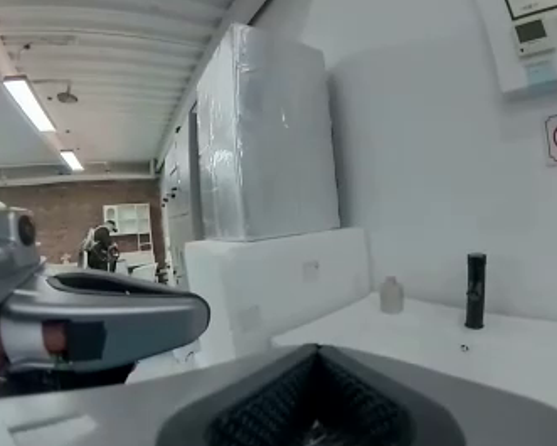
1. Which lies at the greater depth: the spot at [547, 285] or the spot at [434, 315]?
That would be the spot at [434, 315].
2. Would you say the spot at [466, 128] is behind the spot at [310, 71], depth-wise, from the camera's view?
No
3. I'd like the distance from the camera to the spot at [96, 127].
Around 311.9 cm.
